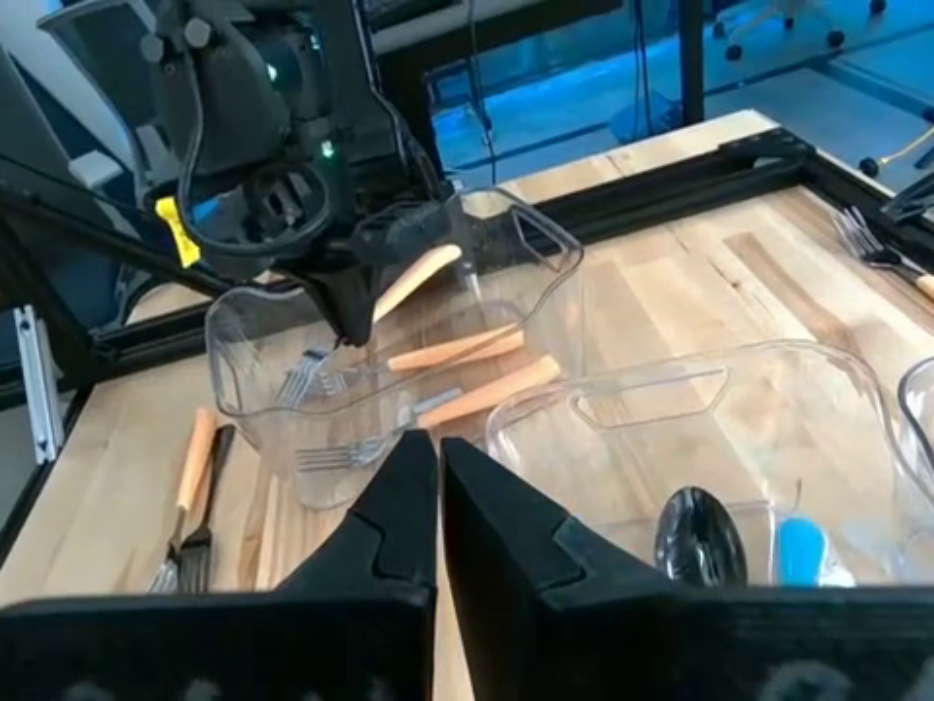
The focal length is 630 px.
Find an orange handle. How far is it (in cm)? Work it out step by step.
Pixel: (427, 357)
Opposite edges: (393, 370), (523, 335)
Size in the image = √((523 - 393)² + (370 - 335)²) = 135 px
Real size ≈ 10.8 cm
Depth = focal length · real size / size in the image = 630 · 10.8 / 135 = 50.4 cm
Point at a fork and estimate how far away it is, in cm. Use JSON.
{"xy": [880, 256], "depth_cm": 46.1}
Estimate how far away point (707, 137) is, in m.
0.668
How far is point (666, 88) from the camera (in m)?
2.814
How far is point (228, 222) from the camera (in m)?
0.318
